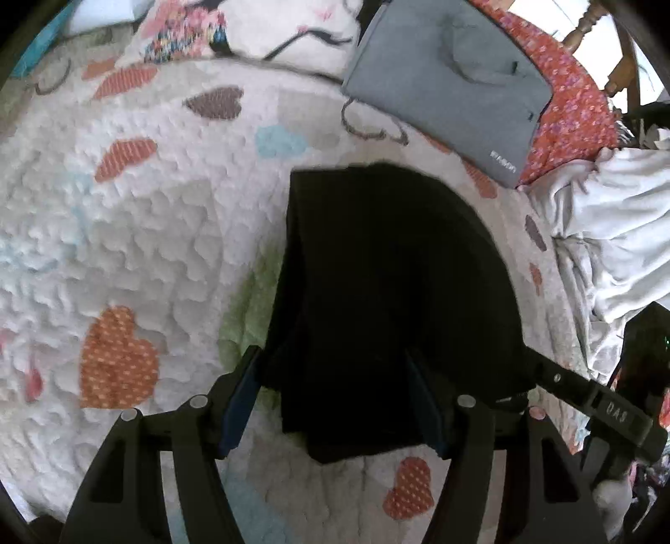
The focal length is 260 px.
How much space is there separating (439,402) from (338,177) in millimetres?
134

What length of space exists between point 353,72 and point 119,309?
0.388 metres

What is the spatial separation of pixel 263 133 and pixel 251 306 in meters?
0.176

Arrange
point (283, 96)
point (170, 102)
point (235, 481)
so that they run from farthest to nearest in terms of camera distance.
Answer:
point (283, 96) > point (170, 102) > point (235, 481)

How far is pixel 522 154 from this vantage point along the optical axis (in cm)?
35.8

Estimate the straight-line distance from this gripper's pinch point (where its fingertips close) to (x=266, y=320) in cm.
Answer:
4.1

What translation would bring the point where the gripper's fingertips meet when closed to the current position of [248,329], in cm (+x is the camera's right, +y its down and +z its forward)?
(-4.7, -0.9, 0.6)

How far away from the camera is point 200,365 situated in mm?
117

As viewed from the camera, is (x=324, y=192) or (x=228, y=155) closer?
(x=324, y=192)

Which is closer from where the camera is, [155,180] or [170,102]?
[155,180]

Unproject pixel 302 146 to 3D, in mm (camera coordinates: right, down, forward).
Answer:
(-30, -133, 226)

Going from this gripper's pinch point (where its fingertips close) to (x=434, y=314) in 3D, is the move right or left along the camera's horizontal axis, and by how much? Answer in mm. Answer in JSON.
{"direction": "right", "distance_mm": 52}

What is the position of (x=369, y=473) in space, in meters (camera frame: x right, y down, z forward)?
(0.021, 0.111, 0.118)

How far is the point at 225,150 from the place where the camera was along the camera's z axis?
7.51 inches

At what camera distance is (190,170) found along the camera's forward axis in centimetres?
16.9

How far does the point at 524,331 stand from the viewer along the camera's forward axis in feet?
0.812

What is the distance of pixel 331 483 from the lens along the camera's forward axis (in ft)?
0.358

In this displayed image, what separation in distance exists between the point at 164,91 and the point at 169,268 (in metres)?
0.244

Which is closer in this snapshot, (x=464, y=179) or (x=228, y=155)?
(x=228, y=155)

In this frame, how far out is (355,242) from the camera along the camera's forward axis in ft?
0.423

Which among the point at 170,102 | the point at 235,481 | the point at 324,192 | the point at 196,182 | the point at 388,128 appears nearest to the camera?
the point at 235,481

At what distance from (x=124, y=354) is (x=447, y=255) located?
7.49 inches

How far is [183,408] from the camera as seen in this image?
6.4 centimetres

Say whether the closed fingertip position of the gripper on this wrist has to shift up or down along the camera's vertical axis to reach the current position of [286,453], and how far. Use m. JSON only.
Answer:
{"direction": "down", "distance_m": 0.055}

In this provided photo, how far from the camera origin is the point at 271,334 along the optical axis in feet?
0.395

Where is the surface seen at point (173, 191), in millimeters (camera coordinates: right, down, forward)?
(-119, -67, 156)

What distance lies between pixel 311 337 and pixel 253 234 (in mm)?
92
